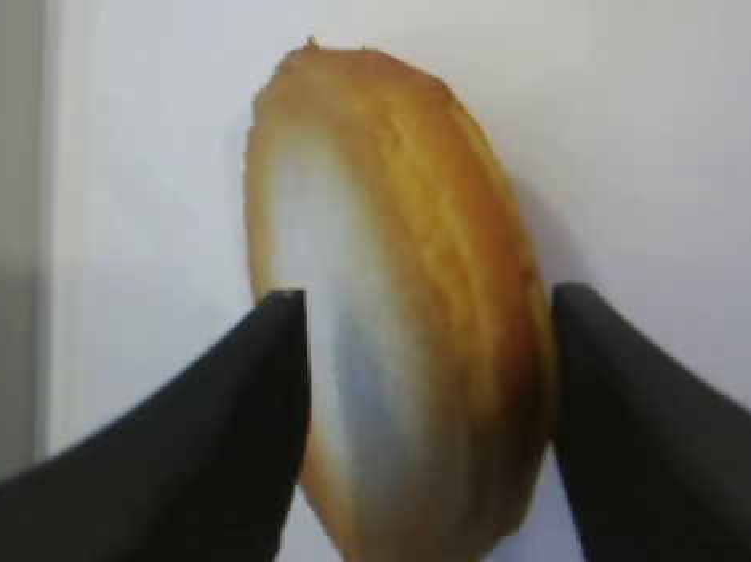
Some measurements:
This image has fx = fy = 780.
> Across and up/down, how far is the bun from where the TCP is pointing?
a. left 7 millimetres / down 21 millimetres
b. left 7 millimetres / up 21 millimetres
b
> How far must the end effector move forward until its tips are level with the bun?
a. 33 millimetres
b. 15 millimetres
b
